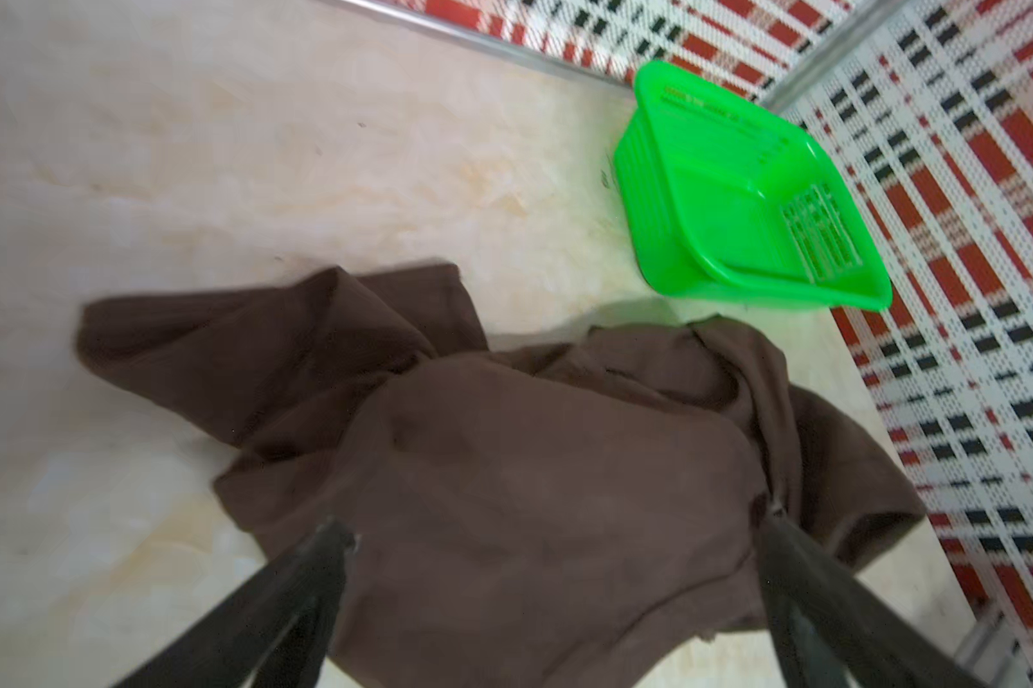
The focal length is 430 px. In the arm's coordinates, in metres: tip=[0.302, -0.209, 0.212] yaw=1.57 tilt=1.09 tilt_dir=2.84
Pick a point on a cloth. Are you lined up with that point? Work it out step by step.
Cloth: at (552, 485)
Going straight down, the gripper lands at: (382, 563)
Error right in the image: about 0.074 m
Error up in the image: about 0.034 m
Image right, in the arm's axes = (cos(yaw), sin(yaw)) = (cos(1.57), sin(1.57)) = (0.001, 1.000)
Image up, in the arm's axes = (-sin(yaw), cos(yaw)) = (-1.000, 0.001)
Move = error right * image right + error up * image up = 0.074 * (0.001, 1.000) + 0.034 * (-1.000, 0.001) = (-0.034, 0.074) m
Goal = tip + move = (0.302, -0.209) + (-0.034, 0.074) = (0.268, -0.135) m
Length of the move = sqrt((-0.034)^2 + 0.074^2) = 0.081 m
Lined up (within 0.02 m)? 0.081 >= 0.02, so no
